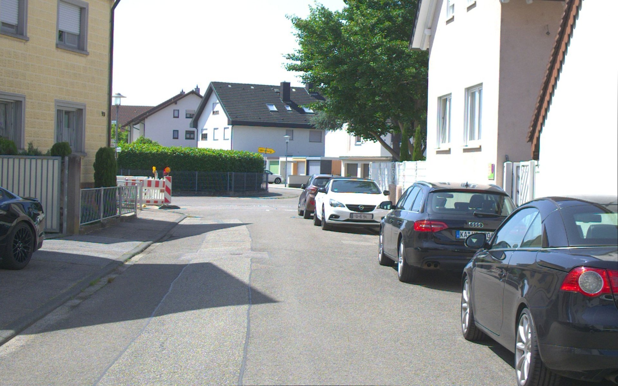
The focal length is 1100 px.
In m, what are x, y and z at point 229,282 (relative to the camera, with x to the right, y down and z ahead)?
(-1.05, 1.25, 14.91)

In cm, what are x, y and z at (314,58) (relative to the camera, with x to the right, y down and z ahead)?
(29, -498, 4231)

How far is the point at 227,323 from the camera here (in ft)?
35.7

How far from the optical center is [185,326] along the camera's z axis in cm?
1073

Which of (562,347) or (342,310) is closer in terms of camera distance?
(562,347)

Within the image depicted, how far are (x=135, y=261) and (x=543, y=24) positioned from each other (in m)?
9.30

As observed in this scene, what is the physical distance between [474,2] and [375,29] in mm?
11481

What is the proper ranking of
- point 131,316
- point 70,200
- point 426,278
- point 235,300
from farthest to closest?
point 70,200
point 426,278
point 235,300
point 131,316

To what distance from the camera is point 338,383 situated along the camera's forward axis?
790 cm

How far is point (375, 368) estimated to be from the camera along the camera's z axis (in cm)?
874

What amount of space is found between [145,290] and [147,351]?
17.4 ft

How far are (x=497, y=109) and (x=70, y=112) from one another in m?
13.2

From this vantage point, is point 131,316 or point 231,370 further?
point 131,316

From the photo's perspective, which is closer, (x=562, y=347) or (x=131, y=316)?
(x=562, y=347)

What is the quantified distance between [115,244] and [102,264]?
4215 millimetres

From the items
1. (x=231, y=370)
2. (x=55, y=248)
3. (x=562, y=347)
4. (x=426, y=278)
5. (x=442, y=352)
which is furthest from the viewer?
(x=55, y=248)

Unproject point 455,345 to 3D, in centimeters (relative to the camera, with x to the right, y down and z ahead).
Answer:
(135, 140, 998)

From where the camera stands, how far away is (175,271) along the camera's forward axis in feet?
56.0

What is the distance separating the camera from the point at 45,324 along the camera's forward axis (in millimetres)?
11359

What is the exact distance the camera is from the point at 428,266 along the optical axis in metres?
14.9

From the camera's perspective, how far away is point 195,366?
8.56 meters

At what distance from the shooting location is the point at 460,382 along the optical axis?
819 cm

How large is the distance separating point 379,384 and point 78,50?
23.9 metres
